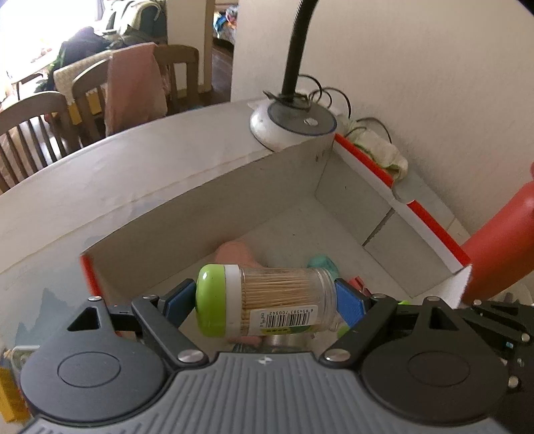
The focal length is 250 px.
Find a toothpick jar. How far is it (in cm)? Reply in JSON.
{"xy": [267, 302], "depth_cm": 12.0}
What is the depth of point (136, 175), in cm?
33.1
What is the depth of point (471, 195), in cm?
37.6
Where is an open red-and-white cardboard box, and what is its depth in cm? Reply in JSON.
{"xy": [430, 230], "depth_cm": 20.7}
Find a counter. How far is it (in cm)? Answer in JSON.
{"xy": [140, 167], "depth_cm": 34.1}
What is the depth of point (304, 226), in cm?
31.1
